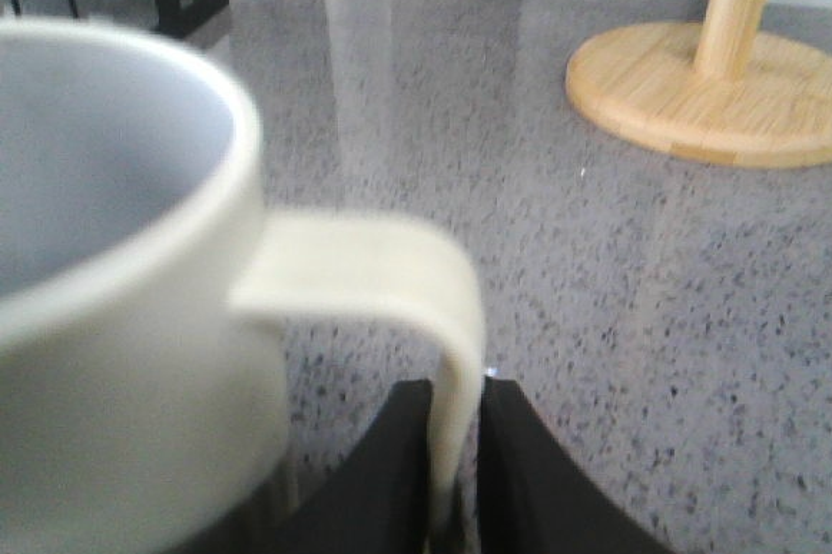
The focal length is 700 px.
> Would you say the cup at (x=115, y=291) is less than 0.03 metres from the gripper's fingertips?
nope
